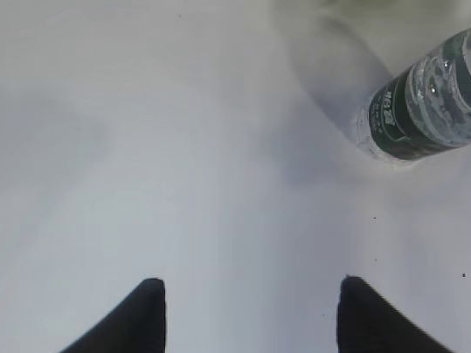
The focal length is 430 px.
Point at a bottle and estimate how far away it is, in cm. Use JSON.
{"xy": [460, 96], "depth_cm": 22.1}
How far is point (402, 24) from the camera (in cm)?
34.9
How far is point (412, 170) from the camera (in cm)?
34.2
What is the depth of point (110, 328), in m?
0.090
